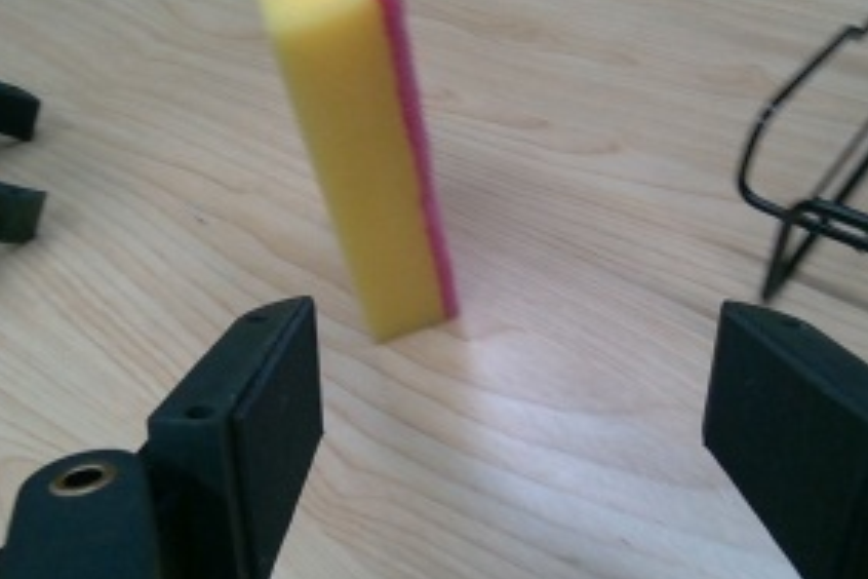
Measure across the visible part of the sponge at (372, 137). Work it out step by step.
True span ≈ 2.7 cm
Edges: (310, 149), (422, 129)
Apparent span = √((422 − 310)² + (149 − 129)²) = 114 px
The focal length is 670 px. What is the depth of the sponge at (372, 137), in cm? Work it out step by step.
Distance from the camera = focal length × true span / apparent span = 670 × 2.7 / 114 = 15.9 cm
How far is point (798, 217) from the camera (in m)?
0.175
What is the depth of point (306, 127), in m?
0.155
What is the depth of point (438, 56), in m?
0.323
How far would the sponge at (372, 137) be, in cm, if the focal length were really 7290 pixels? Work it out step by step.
Distance from the camera = focal length × true span / apparent span = 7290 × 2.7 / 114 = 172.7 cm
